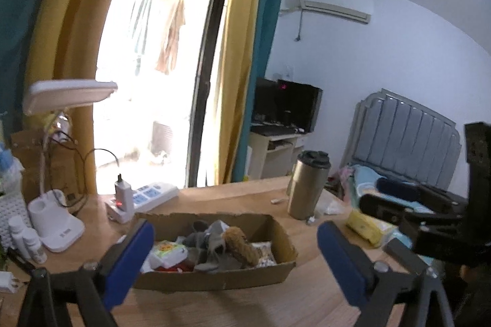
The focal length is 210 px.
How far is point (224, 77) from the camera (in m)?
0.967
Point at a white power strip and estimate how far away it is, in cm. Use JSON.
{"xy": [147, 197], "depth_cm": 45.1}
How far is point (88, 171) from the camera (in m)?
0.482
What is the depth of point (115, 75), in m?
1.333
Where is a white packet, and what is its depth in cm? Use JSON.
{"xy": [168, 251], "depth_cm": 27.9}
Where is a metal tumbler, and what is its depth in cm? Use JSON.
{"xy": [308, 186], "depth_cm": 46.2}
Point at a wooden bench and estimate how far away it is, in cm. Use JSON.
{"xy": [235, 326], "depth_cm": 22.8}
